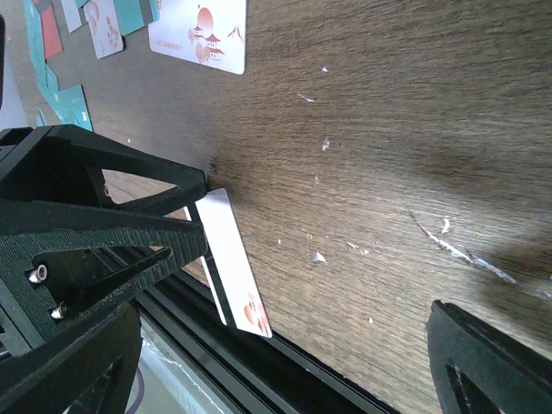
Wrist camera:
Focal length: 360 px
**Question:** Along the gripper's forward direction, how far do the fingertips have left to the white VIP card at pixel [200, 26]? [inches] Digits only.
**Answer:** 4.2

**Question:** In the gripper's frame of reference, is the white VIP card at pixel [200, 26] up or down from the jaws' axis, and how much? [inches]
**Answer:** up 2.9

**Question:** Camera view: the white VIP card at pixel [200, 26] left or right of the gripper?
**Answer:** left

